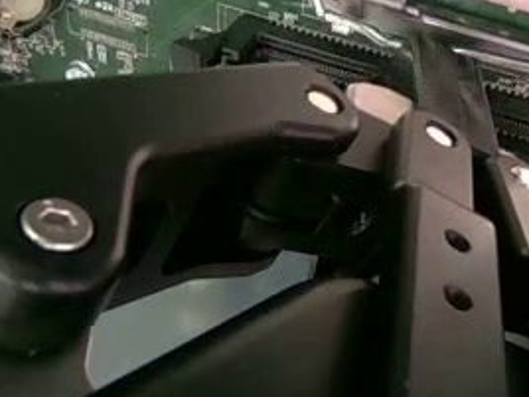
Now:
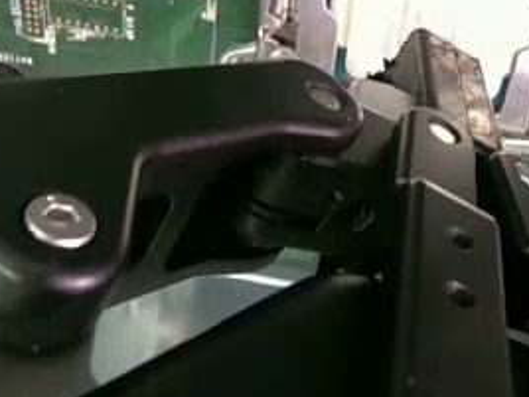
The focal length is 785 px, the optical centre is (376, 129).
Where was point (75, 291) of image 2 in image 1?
on the gripper
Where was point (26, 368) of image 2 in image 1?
on the gripper
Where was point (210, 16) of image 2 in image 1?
out of view
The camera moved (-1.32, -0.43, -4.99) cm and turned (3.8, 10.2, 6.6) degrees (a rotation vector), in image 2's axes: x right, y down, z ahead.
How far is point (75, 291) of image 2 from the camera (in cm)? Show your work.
Match in image 1: it moves with the camera, so can't triangulate
Estimated depth ≈ 7.0 cm
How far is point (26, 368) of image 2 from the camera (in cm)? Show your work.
Match in image 1: it moves with the camera, so can't triangulate
Estimated depth ≈ 7.2 cm
